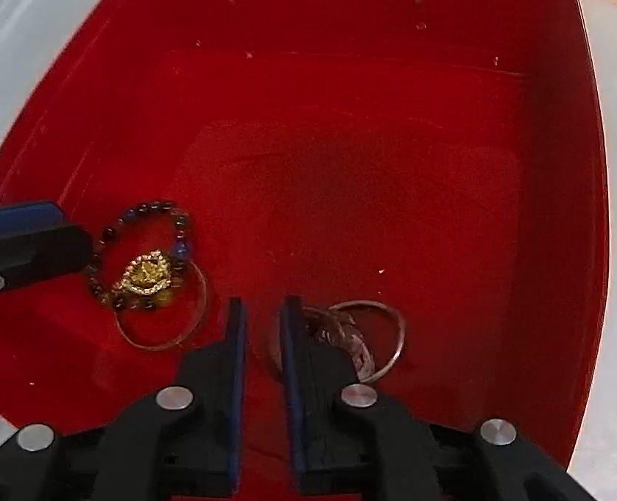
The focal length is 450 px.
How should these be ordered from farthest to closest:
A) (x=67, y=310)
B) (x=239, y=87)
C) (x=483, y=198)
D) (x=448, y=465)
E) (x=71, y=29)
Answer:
1. (x=71, y=29)
2. (x=239, y=87)
3. (x=67, y=310)
4. (x=483, y=198)
5. (x=448, y=465)

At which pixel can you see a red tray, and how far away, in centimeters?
(596, 171), 11.7 centimeters

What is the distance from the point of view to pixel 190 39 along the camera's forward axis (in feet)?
0.833

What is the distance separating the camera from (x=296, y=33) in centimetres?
22.7

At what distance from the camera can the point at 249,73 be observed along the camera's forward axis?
0.815 feet

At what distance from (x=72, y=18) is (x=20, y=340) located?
1.000 ft

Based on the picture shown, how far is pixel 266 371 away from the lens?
18.3cm

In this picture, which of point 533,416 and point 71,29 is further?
point 71,29

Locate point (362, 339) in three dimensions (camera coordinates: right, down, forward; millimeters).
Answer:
(20, 33, 164)

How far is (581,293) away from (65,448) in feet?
0.434

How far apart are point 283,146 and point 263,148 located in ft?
0.034

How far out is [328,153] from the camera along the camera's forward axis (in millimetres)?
216

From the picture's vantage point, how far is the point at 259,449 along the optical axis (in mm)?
170

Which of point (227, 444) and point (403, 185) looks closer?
point (227, 444)

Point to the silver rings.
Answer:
(389, 333)

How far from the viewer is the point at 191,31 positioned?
246 mm

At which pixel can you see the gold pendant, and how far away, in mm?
(148, 274), 201 mm

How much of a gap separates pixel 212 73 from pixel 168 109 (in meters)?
0.035

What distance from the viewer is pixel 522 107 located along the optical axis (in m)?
0.199

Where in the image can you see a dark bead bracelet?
[143, 212]

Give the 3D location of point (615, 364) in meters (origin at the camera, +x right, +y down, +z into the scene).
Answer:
(0.125, 0.050, 0.148)
